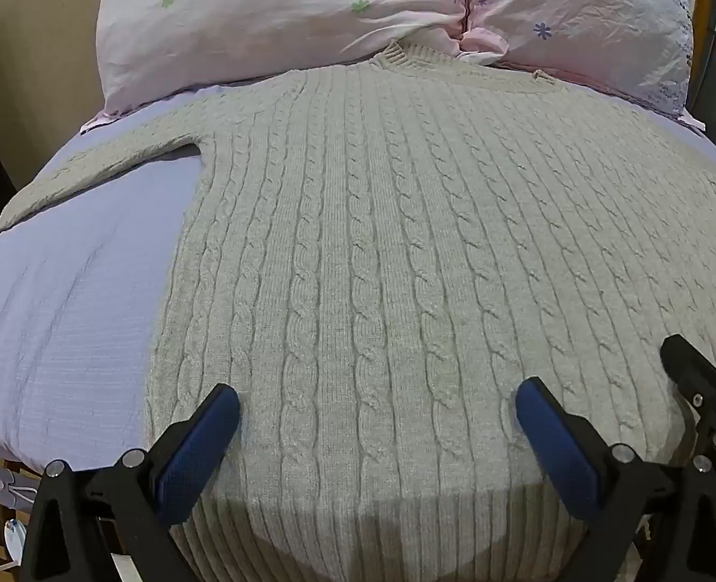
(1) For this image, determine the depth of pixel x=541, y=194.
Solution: approx. 16.2 cm
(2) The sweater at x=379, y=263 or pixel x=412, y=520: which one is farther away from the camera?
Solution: the sweater at x=379, y=263
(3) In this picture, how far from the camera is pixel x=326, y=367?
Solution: approx. 11.1 cm
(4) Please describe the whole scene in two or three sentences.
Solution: A light beige cable-knit sweater is spread out on a bed with a pale lavender sheet. Pillows with small flower prints lie at the far end, near the sweater's collar. Dark gripper parts with blue pads reach in from the bottom of the view, and part of another dark mechanism shows at the right edge.
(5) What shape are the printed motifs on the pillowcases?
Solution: Small flowers
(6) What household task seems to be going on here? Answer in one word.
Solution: Folding
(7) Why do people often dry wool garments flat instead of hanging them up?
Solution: To keep them from stretching
